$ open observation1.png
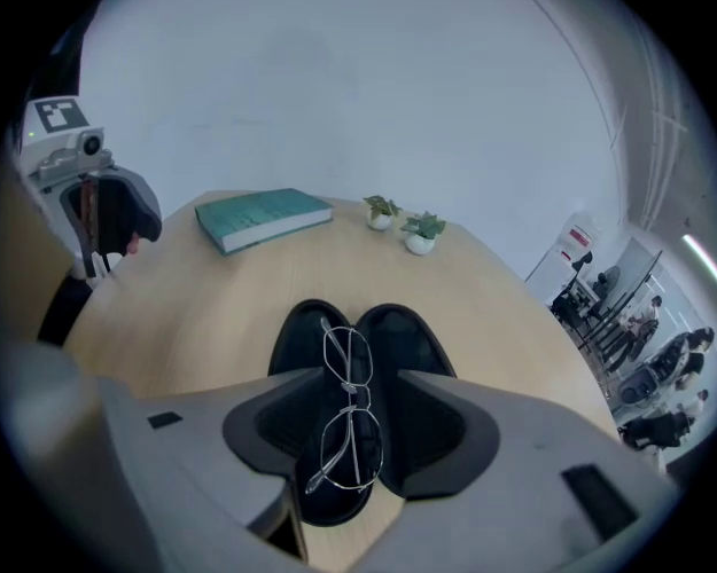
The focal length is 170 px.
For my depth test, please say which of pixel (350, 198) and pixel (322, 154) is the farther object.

pixel (350, 198)

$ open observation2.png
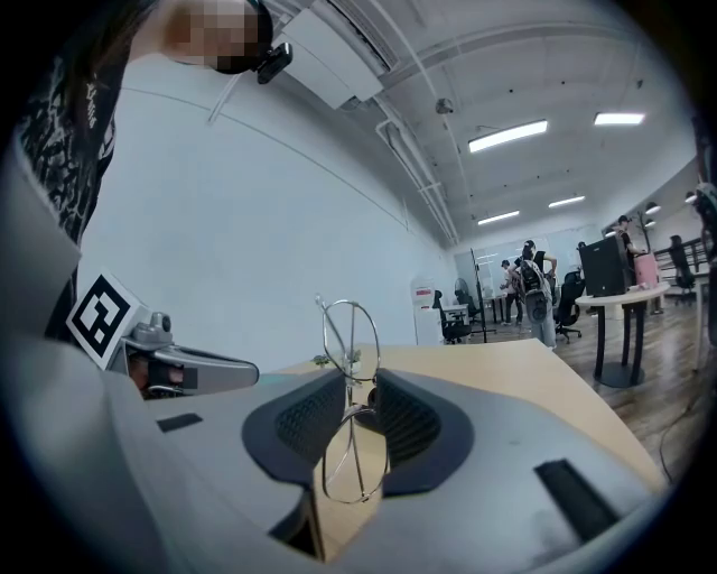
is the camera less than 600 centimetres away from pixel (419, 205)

Yes

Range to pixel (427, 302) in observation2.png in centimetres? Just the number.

216.9

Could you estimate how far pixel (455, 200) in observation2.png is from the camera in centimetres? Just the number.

427.4

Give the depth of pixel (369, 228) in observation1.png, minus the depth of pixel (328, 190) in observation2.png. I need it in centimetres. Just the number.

-85.2

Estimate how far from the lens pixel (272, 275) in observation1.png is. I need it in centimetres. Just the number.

22.5

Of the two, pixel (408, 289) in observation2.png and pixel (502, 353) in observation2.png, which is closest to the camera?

pixel (502, 353) in observation2.png

